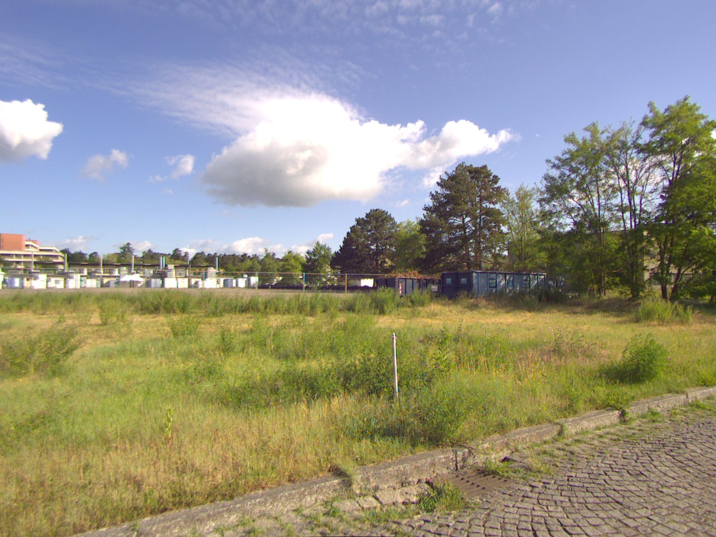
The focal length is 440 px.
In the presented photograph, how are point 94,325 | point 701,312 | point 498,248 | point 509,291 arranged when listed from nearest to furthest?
1. point 94,325
2. point 701,312
3. point 509,291
4. point 498,248

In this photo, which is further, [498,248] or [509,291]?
[498,248]

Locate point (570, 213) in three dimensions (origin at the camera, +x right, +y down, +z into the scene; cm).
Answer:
(1322, -329, 2741)

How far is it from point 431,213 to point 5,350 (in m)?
57.6

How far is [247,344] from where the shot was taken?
8439 millimetres

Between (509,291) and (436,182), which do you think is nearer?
(509,291)

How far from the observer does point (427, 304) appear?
63.7 feet

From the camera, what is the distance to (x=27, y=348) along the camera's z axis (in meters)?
6.71

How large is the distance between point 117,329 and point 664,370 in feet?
38.7

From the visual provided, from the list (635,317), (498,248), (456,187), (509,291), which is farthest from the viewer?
(456,187)

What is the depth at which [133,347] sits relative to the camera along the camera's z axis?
27.5 feet

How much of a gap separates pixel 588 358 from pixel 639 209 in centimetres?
1954

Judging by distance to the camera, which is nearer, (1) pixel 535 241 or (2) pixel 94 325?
(2) pixel 94 325

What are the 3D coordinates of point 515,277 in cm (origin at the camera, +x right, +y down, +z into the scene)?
(936, 51, 2614)

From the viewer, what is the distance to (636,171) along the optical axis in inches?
893

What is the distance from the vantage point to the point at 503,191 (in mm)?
59679

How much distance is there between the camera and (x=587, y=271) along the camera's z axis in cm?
2271

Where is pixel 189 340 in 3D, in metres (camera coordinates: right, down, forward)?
(-3.46, 1.43, 9.00)

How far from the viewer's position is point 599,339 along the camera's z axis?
9491mm

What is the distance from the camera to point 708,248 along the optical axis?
19240 millimetres

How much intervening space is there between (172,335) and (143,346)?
1.06m

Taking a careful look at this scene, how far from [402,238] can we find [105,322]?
69351 mm

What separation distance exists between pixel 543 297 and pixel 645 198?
9.39m
